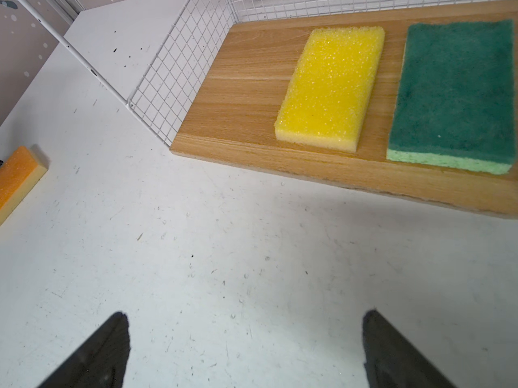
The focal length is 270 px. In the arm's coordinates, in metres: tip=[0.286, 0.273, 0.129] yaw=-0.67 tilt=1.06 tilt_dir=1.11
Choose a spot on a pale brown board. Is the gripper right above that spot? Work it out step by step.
Pale brown board: pixel (226, 132)
Spot straight below the gripper: (302, 337)
Error right in the picture ≈ -0.054 m
Error up in the picture ≈ 0.170 m
Picture right, in the arm's axes = (cos(yaw), sin(yaw)) = (cos(-0.67), sin(-0.67)) = (0.784, -0.621)
Picture up, in the arm's axes = (-sin(yaw), cos(yaw)) = (0.621, 0.784)
Move = error right × picture right + error up × picture up = -0.054 × (0.784, -0.621) + 0.170 × (0.621, 0.784) = (0.063, 0.167) m
Goal = tip + move = (0.286, 0.273) + (0.063, 0.167) = (0.349, 0.440) m
Length of the move = √(0.063² + 0.167²) = 0.178 m
Lined up (within 0.02 m)? 0.178 ≥ 0.02, so no
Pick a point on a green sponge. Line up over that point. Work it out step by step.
Green sponge: pixel (453, 120)
Spot straight below the gripper: (302, 337)
Error right in the picture ≈ 0.121 m
Error up in the picture ≈ 0.114 m
Picture right, in the arm's axes = (cos(yaw), sin(yaw)) = (cos(-0.67), sin(-0.67)) = (0.784, -0.621)
Picture up, in the arm's axes = (-sin(yaw), cos(yaw)) = (0.621, 0.784)
Move = error right × picture right + error up × picture up = 0.121 × (0.784, -0.621) + 0.114 × (0.621, 0.784) = (0.166, 0.014) m
Goal = tip + move = (0.286, 0.273) + (0.166, 0.014) = (0.452, 0.287) m
Length of the move = √(0.166² + 0.014²) = 0.167 m
Already lined up (within 0.02 m)? 0.167 ≥ 0.02, so no
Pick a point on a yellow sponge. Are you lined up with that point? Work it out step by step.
Yellow sponge: pixel (320, 117)
Spot straight below the gripper: (302, 337)
Error right in the picture ≈ 0.038 m
Error up in the picture ≈ 0.144 m
Picture right, in the arm's axes = (cos(yaw), sin(yaw)) = (cos(-0.67), sin(-0.67)) = (0.784, -0.621)
Picture up, in the arm's axes = (-sin(yaw), cos(yaw)) = (0.621, 0.784)
Move = error right × picture right + error up × picture up = 0.038 × (0.784, -0.621) + 0.144 × (0.621, 0.784) = (0.119, 0.089) m
Goal = tip + move = (0.286, 0.273) + (0.119, 0.089) = (0.405, 0.362) m
Length of the move = √(0.119² + 0.089²) = 0.149 m
Lined up (within 0.02 m)? 0.149 ≥ 0.02, so no
